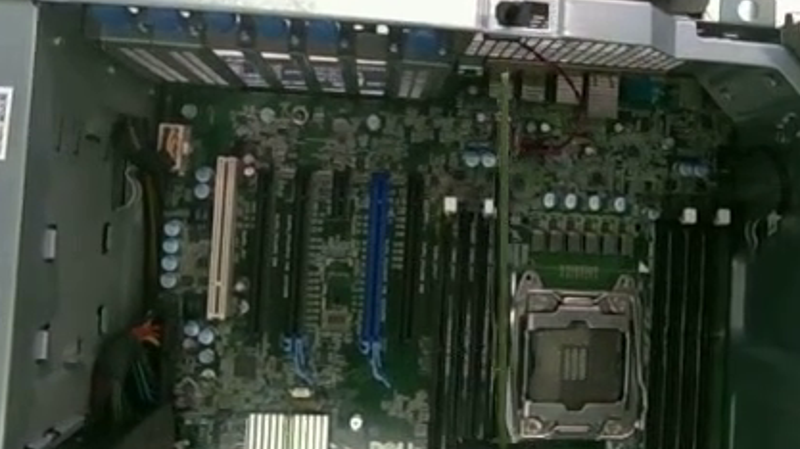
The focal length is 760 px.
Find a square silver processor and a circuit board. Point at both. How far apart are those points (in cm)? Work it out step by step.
Square silver processor: pixel (574, 377), depth ≈ 42.3 cm
Circuit board: pixel (357, 240), depth ≈ 41.5 cm
Gap across the image ≈ 14.3 cm
Depth gap = 42.3 - 41.5 = 0.8 cm
Distance = sqrt(gap across the image^2 + depth gap^2) = sqrt(14.3^2 + 0.8^2) = 14.3 cm
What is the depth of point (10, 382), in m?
0.259
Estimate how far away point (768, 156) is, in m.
0.395
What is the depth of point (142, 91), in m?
0.379
